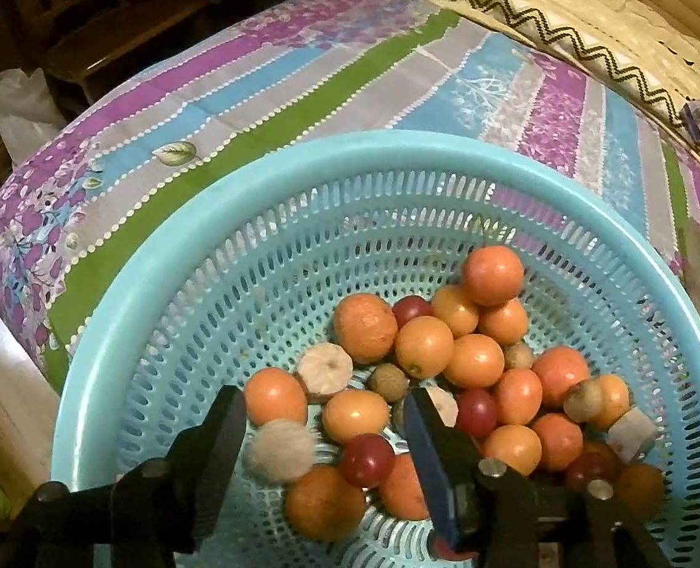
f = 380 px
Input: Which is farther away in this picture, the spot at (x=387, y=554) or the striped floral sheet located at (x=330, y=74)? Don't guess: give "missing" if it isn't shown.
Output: striped floral sheet located at (x=330, y=74)
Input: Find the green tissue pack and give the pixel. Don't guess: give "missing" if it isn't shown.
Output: missing
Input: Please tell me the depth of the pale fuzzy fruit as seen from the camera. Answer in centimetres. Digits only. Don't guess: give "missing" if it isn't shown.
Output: 16.9
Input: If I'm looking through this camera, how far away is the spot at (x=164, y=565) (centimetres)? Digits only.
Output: 4.2
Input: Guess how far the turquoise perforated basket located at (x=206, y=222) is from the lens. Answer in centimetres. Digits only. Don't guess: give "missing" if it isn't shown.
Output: 15.4
